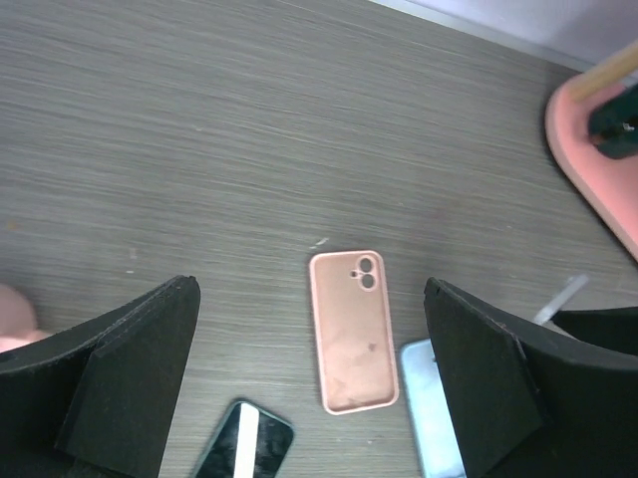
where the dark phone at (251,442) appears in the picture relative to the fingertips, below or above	below
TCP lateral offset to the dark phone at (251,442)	left: 2.4 inches
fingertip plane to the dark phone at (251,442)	0.3 inches
